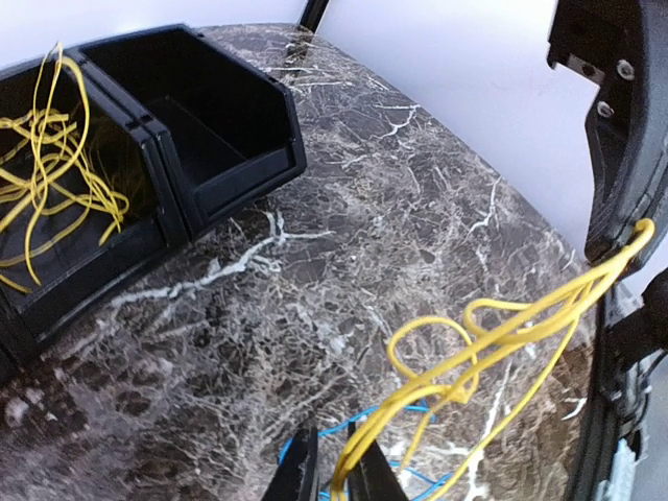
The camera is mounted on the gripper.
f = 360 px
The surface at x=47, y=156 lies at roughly 0.21 metres from the camera.
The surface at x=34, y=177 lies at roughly 0.18 metres from the camera.
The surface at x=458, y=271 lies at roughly 0.32 metres from the camera.
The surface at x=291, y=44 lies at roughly 0.51 metres from the camera.
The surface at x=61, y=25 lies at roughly 0.30 metres from the camera.
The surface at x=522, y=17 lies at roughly 0.42 metres from the camera.
